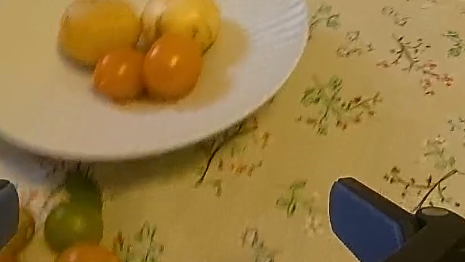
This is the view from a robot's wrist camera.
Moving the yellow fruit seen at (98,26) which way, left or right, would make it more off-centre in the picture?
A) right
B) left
B)
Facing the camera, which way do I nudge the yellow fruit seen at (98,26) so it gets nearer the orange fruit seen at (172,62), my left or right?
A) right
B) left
B)
